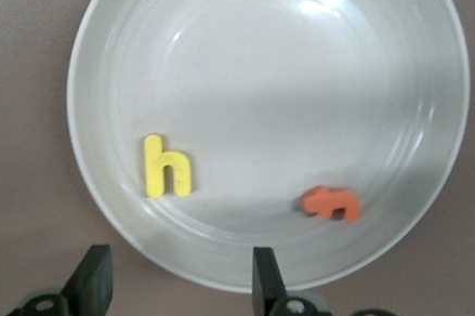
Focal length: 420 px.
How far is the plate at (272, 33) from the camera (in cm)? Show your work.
Physical size: about 19.7 cm
Edge pixels: (67, 100), (468, 78)
Size in the image = sqrt((468 - 67)^2 + (100 - 78)^2) = 402 px
Depth = focal length * physical size / size in the image = 420 * 19.7 / 402 = 20.6 cm
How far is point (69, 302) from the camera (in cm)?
12.0
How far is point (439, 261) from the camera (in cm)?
24.9
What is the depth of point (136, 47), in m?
0.210
